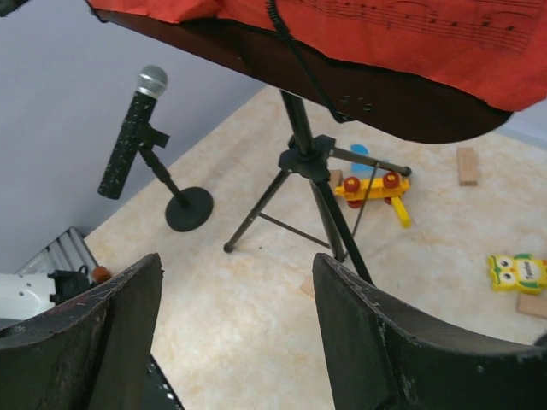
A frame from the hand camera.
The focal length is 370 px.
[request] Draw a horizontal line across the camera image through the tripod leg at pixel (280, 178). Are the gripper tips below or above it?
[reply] below
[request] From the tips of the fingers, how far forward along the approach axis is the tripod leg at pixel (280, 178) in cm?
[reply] 24.5 centimeters
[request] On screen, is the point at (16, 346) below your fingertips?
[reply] yes
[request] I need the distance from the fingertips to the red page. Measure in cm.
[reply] 12.5 centimeters
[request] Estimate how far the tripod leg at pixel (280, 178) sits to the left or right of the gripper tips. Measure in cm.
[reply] 4.6 centimeters to the right
